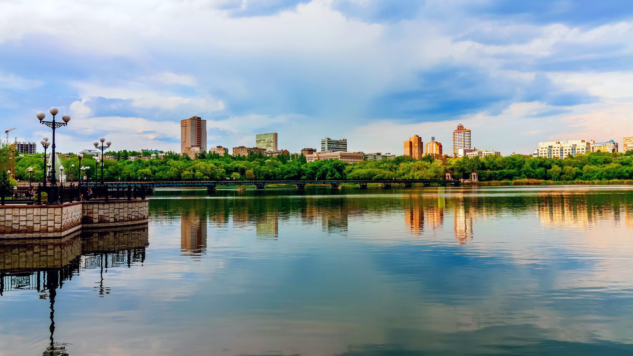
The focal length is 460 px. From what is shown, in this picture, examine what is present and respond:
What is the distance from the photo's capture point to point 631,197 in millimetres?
62625

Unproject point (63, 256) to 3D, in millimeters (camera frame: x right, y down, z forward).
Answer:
(-10262, 3210, 18500)

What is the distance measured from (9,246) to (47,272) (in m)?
6.45

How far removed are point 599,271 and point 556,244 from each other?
6.08 m

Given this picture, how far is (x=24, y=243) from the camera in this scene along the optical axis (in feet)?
68.9

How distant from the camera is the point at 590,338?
952 cm

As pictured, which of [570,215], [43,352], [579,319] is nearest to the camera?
[43,352]

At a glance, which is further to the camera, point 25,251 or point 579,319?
point 25,251

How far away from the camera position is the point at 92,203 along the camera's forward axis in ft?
90.6

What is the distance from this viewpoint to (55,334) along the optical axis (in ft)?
32.6

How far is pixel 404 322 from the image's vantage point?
10.5 meters

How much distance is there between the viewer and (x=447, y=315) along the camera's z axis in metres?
11.0

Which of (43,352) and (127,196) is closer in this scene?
(43,352)

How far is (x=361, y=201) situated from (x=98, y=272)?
1865 inches

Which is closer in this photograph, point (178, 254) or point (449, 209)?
point (178, 254)

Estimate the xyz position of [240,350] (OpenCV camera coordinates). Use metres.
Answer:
(-1.51, 3.41, 9.02)

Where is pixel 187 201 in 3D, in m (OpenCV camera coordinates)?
(-18.61, 3.41, 65.75)

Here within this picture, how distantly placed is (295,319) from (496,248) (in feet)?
43.8

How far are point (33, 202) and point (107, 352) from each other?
61.4 feet

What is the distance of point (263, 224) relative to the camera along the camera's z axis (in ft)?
105

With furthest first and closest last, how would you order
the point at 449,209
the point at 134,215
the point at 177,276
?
1. the point at 449,209
2. the point at 134,215
3. the point at 177,276

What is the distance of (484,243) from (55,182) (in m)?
22.5

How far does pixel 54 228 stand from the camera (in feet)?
72.9
